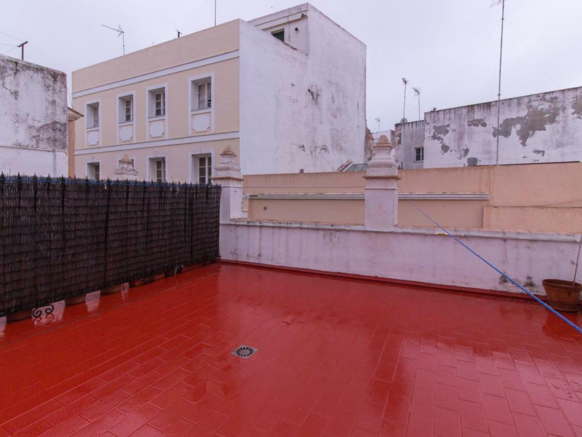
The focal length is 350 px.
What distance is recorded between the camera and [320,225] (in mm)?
6824

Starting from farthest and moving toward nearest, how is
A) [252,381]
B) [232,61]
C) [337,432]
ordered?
[232,61] → [252,381] → [337,432]

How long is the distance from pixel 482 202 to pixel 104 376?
896 cm

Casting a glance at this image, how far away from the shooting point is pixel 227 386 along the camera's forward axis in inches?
117

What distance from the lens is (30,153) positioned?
25.7 feet

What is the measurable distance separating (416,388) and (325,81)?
14.4 m

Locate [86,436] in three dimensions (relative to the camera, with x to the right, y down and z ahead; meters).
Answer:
(-1.39, 1.48, 2.35)

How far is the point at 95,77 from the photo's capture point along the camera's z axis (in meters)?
15.0

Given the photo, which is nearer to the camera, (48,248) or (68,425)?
(68,425)

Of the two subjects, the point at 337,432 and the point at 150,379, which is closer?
the point at 337,432

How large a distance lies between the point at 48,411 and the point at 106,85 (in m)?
15.3

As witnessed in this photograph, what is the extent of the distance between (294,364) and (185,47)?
12748 mm

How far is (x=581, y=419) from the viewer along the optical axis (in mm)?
2578

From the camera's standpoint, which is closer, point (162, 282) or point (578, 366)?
point (578, 366)

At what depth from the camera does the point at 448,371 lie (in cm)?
326

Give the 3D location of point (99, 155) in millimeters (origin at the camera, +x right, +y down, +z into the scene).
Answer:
(-8494, -2784, 15275)

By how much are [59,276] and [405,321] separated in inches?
183

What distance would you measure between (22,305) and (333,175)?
8.01 meters

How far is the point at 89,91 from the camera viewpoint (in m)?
15.3

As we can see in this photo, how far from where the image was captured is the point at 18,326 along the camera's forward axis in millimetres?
4204

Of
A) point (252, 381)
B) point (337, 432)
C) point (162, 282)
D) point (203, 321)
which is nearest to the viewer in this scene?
point (337, 432)

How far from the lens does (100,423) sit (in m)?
2.48

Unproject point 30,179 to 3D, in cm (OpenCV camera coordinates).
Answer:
(-331, -50, 438)
